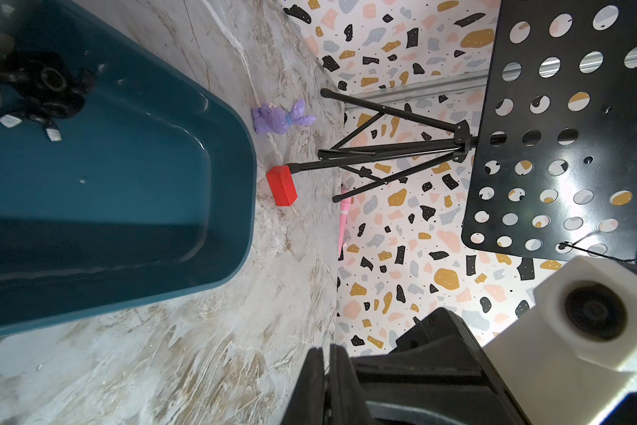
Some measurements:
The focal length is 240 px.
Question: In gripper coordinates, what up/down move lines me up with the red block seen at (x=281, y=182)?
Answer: 2.9 centimeters down

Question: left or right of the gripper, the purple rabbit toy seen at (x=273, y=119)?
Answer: left

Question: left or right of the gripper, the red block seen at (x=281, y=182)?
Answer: left

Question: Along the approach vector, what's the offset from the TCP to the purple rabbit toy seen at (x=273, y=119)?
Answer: about 29.5 centimeters

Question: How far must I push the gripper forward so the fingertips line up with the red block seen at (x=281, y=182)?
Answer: about 30.3 centimeters

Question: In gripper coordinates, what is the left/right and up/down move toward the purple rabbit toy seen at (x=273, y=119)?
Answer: 7.5 centimeters left and 5.7 centimeters up

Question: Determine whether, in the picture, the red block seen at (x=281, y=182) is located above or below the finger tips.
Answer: above

